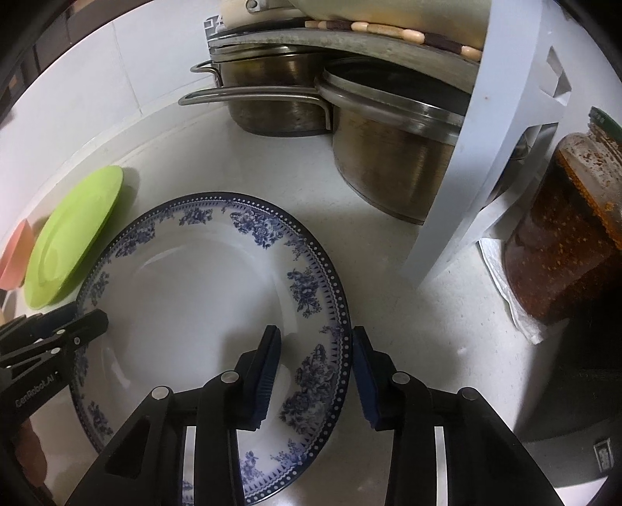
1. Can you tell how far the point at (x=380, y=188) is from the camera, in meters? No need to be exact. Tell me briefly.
The distance from the camera to the point at (x=380, y=188) is 0.16 m.
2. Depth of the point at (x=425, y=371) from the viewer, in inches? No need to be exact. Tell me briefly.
From the viewpoint of this photo, the point at (x=425, y=371) is 5 in away.
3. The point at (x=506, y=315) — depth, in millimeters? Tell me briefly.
The distance from the camera to the point at (x=506, y=315) is 127 mm.
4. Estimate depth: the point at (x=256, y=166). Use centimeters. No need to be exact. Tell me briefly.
Measured from the camera, the point at (x=256, y=166) is 21 cm away.
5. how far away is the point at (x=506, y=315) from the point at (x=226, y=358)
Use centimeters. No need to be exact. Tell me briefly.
From the point at (x=226, y=358) to the point at (x=506, y=315) it is 19 cm.
